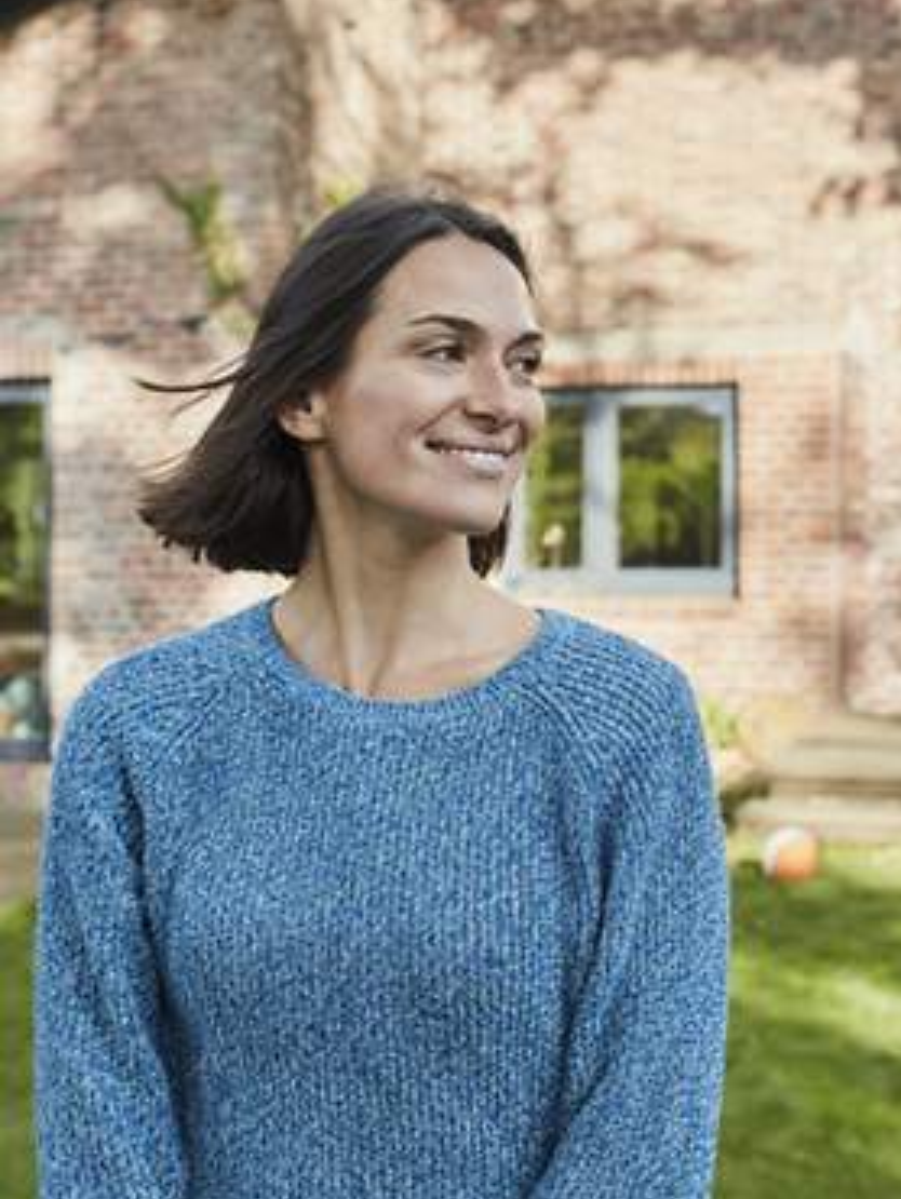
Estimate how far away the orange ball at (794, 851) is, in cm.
782.0
